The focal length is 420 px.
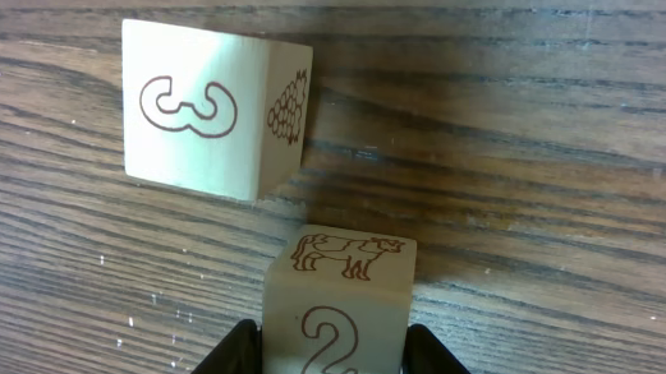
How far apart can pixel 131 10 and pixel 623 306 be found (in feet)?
0.480

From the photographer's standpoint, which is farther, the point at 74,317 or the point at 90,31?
the point at 74,317

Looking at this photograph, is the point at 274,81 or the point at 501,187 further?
the point at 501,187

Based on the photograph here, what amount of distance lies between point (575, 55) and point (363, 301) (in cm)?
7.0

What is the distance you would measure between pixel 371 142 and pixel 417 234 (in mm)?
27

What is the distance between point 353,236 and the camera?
10.7 cm

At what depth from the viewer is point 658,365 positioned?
0.337ft

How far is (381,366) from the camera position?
3.32 inches

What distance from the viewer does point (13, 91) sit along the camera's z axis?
0.403 feet

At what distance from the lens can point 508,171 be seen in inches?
3.88

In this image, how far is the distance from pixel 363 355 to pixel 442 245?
0.037m

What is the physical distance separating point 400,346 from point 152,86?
0.071m

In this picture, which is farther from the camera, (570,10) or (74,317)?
(74,317)

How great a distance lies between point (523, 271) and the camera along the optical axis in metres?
0.104

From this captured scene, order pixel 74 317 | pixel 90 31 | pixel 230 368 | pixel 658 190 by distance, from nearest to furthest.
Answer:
1. pixel 230 368
2. pixel 658 190
3. pixel 90 31
4. pixel 74 317

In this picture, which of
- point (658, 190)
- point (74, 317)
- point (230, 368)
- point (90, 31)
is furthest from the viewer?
point (74, 317)

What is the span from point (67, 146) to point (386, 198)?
0.313 feet

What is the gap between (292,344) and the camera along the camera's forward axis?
0.286 ft

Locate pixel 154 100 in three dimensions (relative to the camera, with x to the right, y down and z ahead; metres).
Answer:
(-0.034, -0.017, 0.080)

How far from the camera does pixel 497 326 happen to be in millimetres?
110

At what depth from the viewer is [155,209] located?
0.405 feet

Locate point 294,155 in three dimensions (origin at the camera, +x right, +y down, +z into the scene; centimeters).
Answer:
(-0.9, -0.8, 10.1)

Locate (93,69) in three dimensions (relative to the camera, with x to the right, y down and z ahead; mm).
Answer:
(-66, -32, 115)
